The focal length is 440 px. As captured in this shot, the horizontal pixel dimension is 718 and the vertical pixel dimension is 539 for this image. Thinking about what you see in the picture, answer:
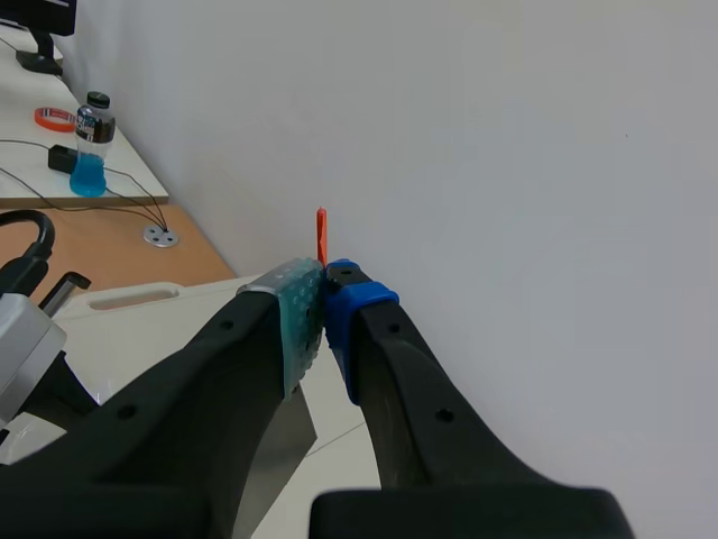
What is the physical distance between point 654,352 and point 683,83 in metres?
0.289

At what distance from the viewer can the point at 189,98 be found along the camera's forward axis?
99.5 cm

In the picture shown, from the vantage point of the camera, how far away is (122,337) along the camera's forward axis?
1.606ft

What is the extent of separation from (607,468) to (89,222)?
101.6 centimetres

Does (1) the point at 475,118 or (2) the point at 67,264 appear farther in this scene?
(2) the point at 67,264

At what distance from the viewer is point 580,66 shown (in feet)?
1.620

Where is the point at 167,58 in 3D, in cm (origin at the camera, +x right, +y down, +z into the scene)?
(-46.6, -49.0, 102.2)

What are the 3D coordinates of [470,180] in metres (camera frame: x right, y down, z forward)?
(0.144, -0.119, 0.601)

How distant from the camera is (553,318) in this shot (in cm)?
56.2

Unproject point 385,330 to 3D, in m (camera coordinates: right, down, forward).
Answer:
(0.004, 0.013, 0.092)

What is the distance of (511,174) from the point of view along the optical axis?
566 mm

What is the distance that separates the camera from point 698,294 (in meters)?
0.461

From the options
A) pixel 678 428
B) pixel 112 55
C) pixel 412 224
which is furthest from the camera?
pixel 112 55

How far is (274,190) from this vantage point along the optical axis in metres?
0.860

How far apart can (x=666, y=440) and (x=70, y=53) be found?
1.782 m

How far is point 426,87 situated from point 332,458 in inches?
19.82

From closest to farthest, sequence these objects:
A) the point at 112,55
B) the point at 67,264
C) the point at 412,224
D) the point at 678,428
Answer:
the point at 678,428, the point at 412,224, the point at 67,264, the point at 112,55

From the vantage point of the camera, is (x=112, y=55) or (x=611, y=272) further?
(x=112, y=55)

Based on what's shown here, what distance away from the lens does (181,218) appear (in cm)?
105.8

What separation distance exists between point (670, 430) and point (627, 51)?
0.426 meters

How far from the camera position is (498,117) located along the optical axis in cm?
56.3

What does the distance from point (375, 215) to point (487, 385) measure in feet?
1.026

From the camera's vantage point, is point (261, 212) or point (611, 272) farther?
point (261, 212)
